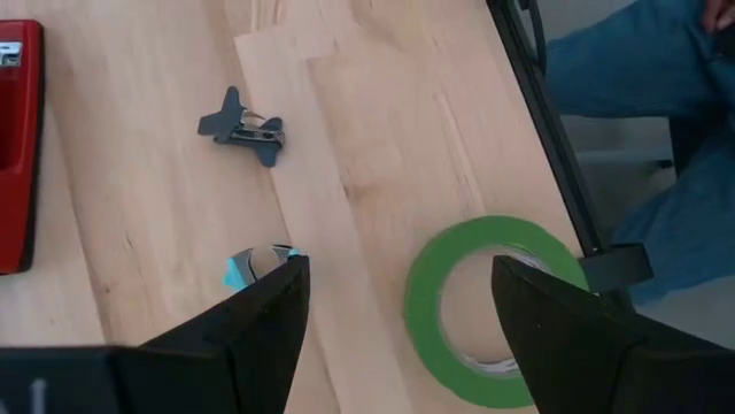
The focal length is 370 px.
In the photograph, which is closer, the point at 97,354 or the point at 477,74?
the point at 97,354

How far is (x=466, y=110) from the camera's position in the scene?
280 millimetres

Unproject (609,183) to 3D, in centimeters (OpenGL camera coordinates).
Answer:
(55.0, 6.3, -85.0)

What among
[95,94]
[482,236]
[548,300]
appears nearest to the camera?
[548,300]

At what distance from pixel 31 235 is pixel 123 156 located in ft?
0.261

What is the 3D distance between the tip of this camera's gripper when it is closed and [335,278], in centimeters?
15.6

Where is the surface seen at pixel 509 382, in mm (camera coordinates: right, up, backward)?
(87, -107, -232)

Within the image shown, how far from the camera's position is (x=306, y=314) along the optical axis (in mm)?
101

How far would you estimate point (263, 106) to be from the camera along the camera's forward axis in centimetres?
27.4

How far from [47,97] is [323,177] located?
210 mm

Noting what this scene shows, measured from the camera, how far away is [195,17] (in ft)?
0.923

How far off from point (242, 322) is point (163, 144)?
0.809 feet

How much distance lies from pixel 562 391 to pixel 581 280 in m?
0.192

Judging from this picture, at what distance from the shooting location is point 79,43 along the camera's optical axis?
0.903 ft

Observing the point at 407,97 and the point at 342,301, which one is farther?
the point at 407,97

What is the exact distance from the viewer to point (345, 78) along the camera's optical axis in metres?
0.280

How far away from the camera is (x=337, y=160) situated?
0.271 metres

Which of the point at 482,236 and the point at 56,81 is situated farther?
the point at 56,81

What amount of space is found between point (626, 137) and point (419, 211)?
2.831ft

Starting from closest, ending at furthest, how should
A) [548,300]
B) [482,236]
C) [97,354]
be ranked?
[97,354] < [548,300] < [482,236]

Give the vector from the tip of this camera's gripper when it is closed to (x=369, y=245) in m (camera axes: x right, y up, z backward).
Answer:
(-0.011, -0.005, -0.154)

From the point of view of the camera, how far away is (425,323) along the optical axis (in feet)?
0.771

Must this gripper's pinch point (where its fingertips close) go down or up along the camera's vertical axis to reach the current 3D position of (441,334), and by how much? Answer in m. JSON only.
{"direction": "down", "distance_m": 0.059}

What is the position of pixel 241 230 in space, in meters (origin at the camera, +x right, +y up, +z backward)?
(-0.091, -0.014, -0.261)

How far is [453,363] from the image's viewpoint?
0.761 ft

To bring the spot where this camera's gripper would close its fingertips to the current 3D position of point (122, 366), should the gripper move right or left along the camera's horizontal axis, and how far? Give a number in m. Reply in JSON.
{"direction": "left", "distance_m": 0.035}
